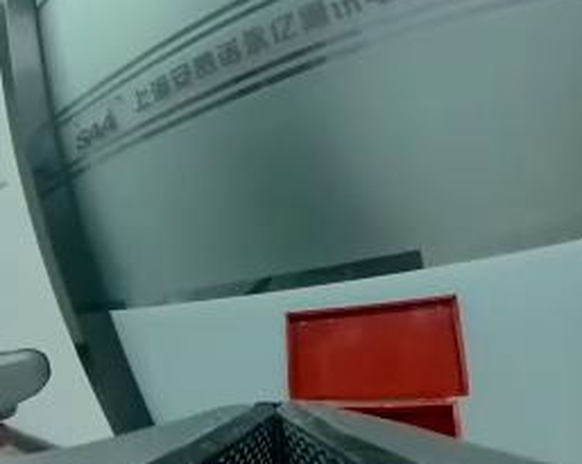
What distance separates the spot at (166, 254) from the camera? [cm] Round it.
86 cm
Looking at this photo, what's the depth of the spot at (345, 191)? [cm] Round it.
67 cm
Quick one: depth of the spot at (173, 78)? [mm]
755 mm
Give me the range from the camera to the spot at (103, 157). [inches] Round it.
35 in
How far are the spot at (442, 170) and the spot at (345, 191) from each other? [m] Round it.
0.19 m
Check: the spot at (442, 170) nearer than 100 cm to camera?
yep
